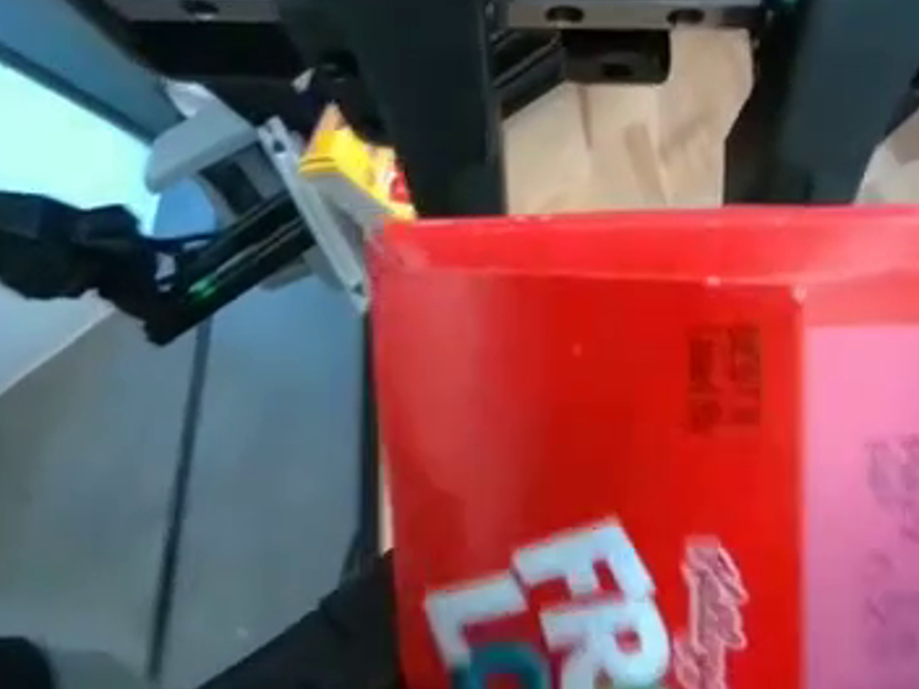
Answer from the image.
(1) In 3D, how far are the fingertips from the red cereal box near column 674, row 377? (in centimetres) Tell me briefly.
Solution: Estimated at 4.9 cm.
